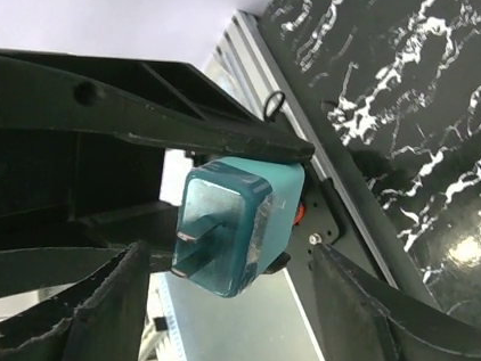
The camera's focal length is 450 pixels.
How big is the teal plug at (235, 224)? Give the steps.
Actual size ≈ 4.6 cm
Opposite edges: (220, 295), (249, 160)
Apparent size = √((249 - 220)² + (295 - 160)²) = 138 px
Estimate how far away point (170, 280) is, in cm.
87.2
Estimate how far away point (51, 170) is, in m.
0.174
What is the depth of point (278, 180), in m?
0.147
